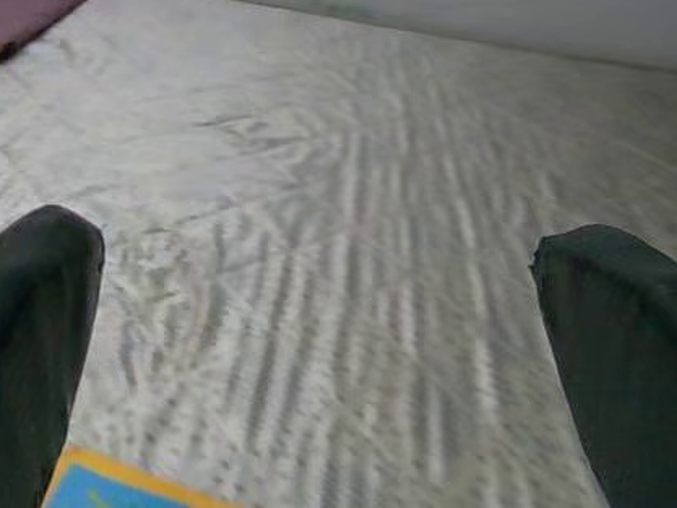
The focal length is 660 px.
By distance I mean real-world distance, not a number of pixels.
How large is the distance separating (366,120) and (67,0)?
0.58 metres

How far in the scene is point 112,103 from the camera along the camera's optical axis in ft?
2.86

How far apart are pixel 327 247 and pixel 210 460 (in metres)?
0.28

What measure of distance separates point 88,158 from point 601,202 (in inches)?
25.43

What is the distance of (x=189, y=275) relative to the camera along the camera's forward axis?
63.6 cm

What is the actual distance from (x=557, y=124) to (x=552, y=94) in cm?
11.3

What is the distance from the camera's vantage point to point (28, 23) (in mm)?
987

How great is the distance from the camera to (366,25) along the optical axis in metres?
1.27

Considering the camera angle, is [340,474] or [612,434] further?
[340,474]

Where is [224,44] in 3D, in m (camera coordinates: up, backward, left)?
(0.351, -1.086, 0.191)

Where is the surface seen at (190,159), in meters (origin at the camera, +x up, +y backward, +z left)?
(0.115, -0.796, 0.181)

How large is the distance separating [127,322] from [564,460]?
37.5 cm

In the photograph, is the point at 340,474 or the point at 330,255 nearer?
the point at 340,474

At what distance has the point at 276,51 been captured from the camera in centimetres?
110.1

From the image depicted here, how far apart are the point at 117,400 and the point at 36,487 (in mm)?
462

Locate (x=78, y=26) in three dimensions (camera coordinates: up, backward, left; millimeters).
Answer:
(379, -1054, 434)

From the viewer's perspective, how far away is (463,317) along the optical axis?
663 mm

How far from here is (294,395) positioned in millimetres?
548

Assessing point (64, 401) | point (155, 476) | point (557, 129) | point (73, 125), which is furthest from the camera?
point (557, 129)

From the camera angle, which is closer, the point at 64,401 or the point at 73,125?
the point at 64,401

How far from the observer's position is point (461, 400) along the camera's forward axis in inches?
22.84

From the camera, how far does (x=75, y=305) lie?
0.284ft

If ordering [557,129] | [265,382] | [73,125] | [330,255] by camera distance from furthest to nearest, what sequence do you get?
[557,129], [73,125], [330,255], [265,382]
